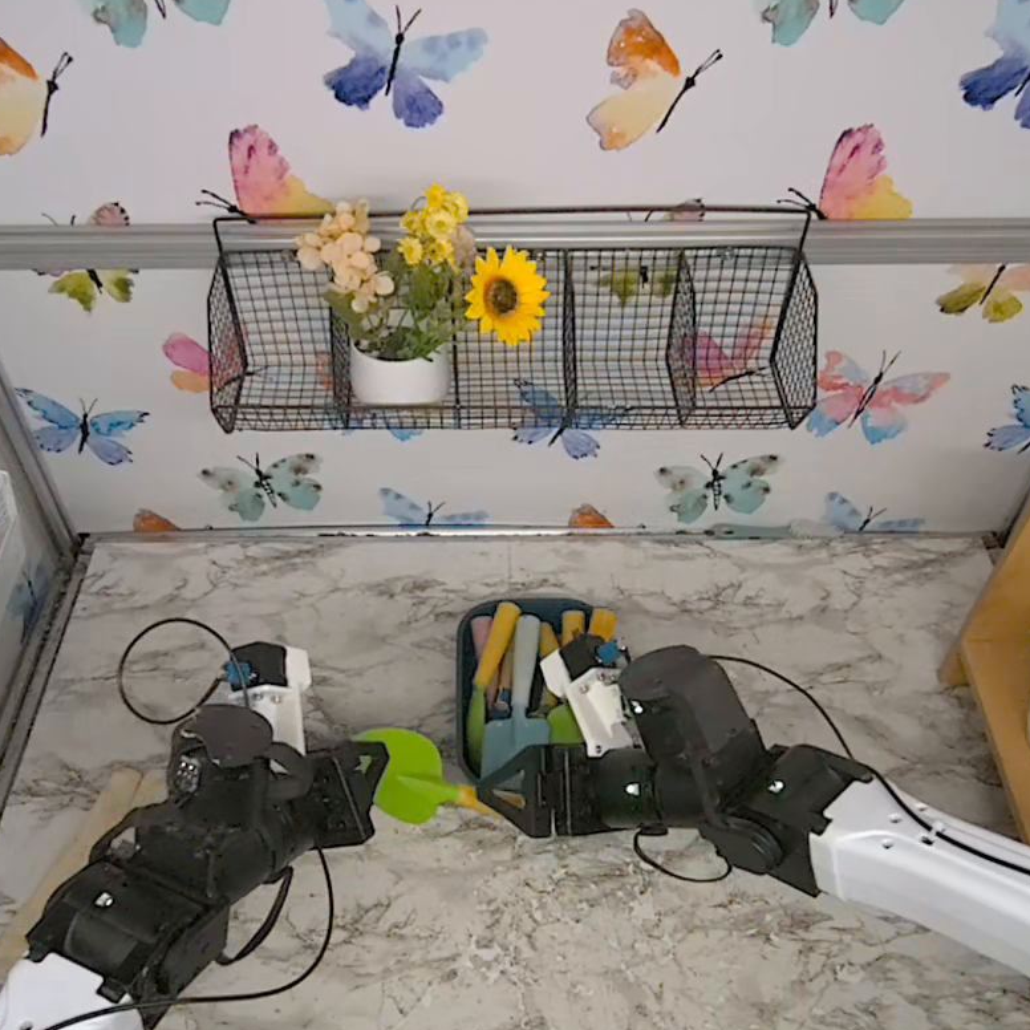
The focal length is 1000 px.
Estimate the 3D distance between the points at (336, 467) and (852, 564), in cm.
63.7
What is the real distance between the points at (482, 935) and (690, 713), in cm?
39.4
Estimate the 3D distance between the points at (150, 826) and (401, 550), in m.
0.705
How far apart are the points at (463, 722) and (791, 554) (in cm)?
49.6
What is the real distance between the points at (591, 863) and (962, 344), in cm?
66.4
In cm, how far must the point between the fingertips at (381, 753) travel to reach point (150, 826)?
22.8
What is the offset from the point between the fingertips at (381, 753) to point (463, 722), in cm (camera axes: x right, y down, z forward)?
5.6, -0.3, 23.0
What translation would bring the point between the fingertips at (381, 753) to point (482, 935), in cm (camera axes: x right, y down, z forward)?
7.6, 18.5, 15.3
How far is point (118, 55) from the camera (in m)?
0.843
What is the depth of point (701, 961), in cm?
90.3
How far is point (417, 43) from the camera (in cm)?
84.5
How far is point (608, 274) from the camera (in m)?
0.963
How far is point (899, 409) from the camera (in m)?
1.134
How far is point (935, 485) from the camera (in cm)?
116.6
